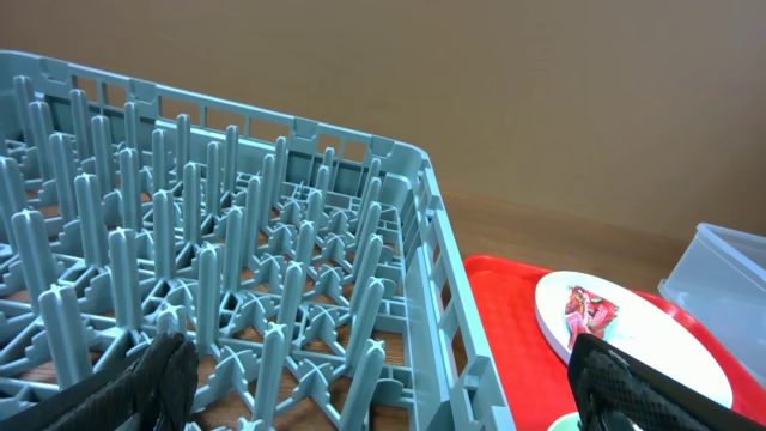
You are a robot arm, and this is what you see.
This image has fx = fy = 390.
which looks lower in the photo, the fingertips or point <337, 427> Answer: Point <337, 427> is lower in the photo.
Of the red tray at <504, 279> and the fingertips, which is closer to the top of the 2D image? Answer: The red tray at <504, 279> is nearer the top of the 2D image than the fingertips.
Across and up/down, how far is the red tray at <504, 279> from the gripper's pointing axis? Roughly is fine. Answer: It's 14cm right and 19cm down.
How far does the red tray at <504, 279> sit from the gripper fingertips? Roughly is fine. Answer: Looks like 39cm.
